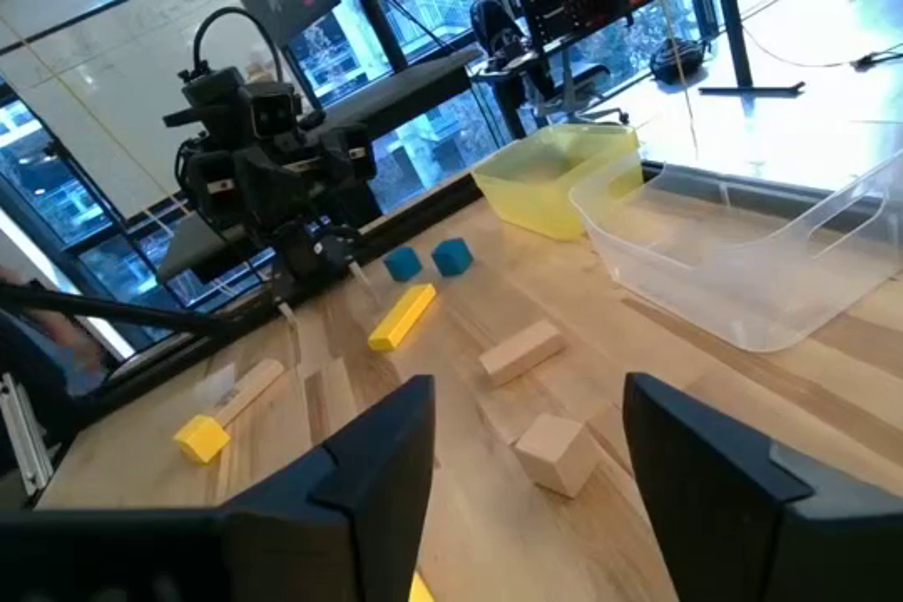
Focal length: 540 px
To reach where the yellow bin located at <514, 184> sits, must the plain wooden cube located at <554, 445> move closer to the camera or farther from the camera?
[A] closer
[B] farther
=> [B] farther
Hey, can you tell me if the plain wooden cube located at <554, 445> is wider than 2 centimeters?
[A] Yes
[B] No
=> [A] Yes
with the plain wooden cube located at <554, 445> as reference, is the yellow bin located at <514, 184> up or down in the image
[A] down
[B] up
=> [B] up
